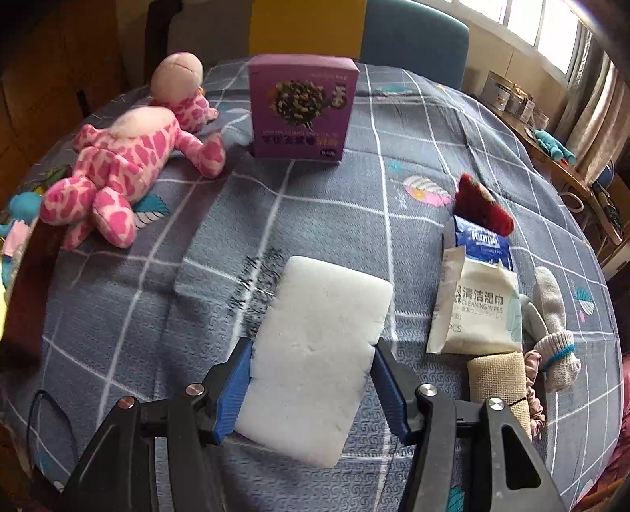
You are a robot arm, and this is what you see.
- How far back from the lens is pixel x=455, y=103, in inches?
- 15.5 in
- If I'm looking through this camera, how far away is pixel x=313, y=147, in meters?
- 0.254 m
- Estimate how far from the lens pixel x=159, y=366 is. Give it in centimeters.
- 12.7 cm
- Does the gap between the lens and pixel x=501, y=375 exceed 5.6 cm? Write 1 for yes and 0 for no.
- 1
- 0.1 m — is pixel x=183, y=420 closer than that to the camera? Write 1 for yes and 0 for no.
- 1
